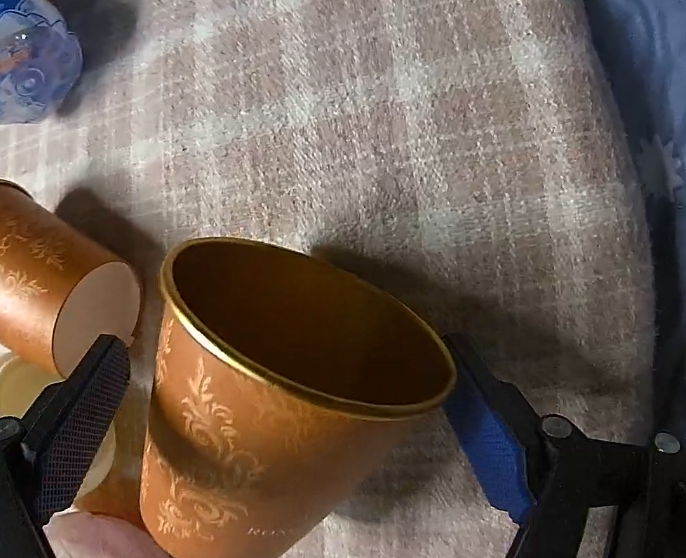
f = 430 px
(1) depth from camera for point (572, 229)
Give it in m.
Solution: It's 0.116 metres away.
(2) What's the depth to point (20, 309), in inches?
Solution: 4.7 inches.
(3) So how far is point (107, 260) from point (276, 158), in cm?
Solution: Just about 7.1 centimetres.
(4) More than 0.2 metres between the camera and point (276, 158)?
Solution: no
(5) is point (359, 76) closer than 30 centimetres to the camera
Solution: yes
